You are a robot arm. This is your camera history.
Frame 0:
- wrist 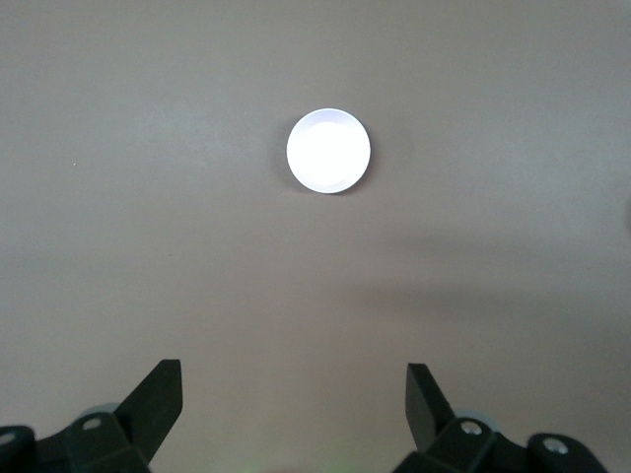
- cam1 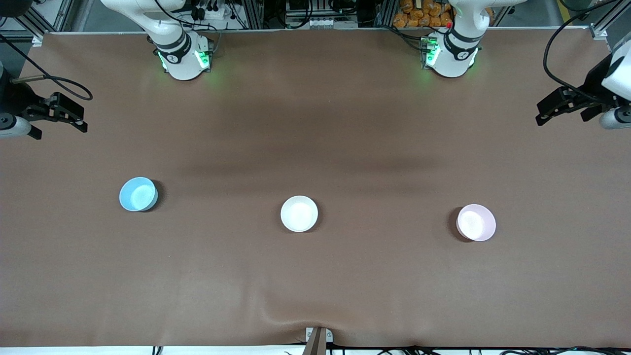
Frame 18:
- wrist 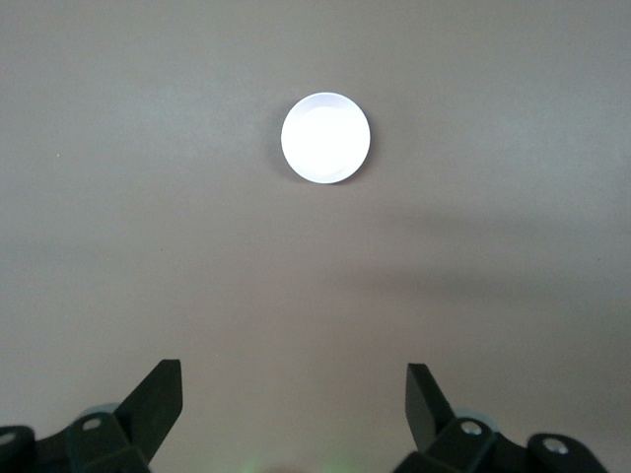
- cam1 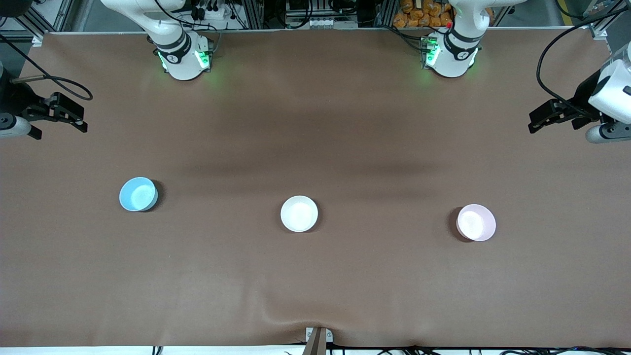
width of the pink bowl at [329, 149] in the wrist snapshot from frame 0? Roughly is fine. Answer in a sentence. It measures about 125 millimetres.
